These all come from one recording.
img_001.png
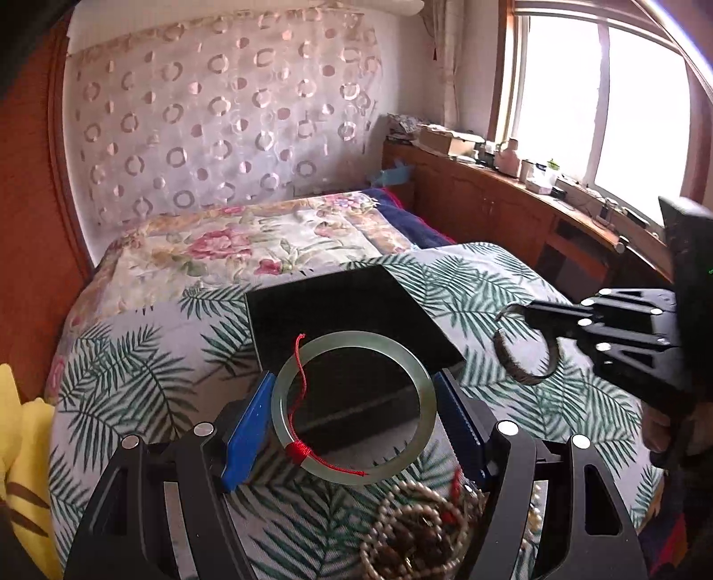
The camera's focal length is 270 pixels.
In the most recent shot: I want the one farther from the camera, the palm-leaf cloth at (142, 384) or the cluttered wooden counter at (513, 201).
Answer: the cluttered wooden counter
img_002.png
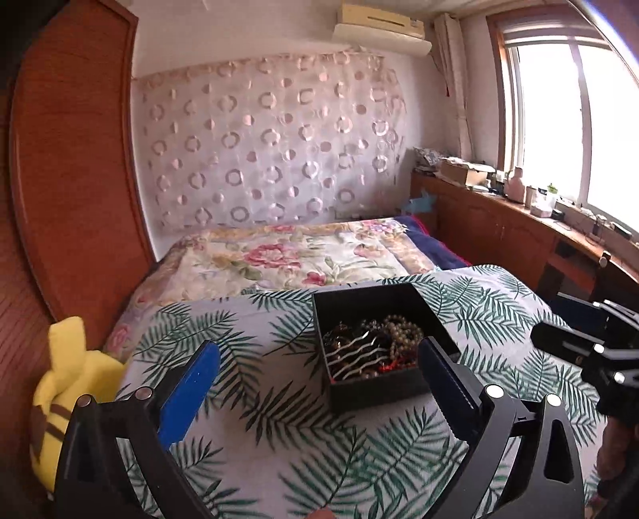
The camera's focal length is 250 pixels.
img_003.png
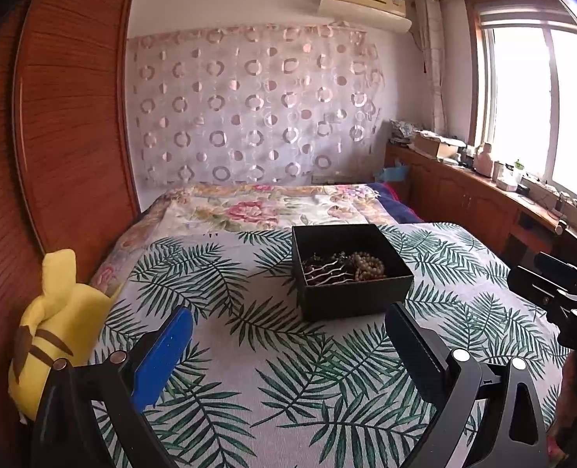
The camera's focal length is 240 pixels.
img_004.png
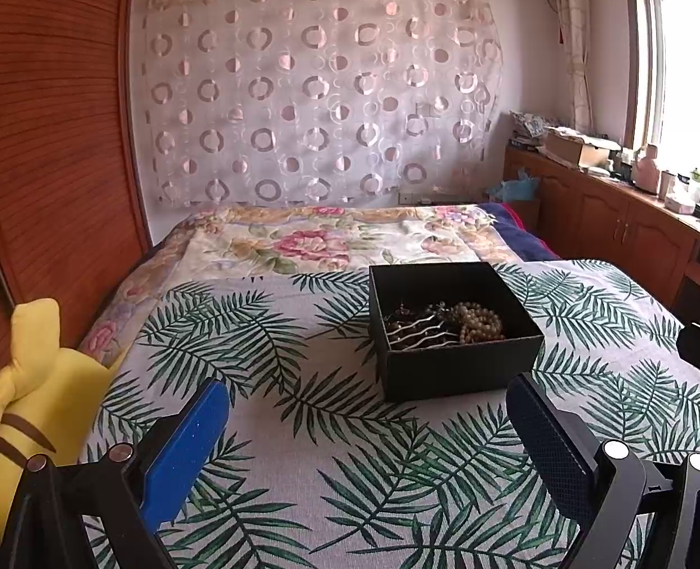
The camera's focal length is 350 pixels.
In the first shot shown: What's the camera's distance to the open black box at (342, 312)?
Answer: 25.8 centimeters
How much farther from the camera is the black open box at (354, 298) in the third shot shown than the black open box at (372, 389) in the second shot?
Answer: 5.5 centimeters
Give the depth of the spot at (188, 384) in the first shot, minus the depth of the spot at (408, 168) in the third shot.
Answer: -163.7 centimeters
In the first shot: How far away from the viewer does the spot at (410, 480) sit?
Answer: 16.1 centimeters
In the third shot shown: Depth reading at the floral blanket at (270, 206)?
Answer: 127.8 centimeters
